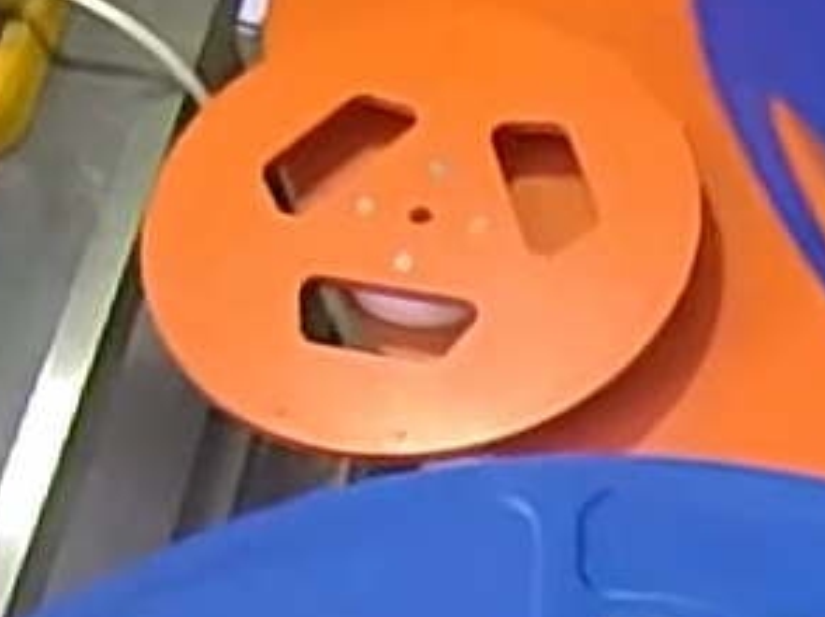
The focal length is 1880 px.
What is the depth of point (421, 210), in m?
0.932
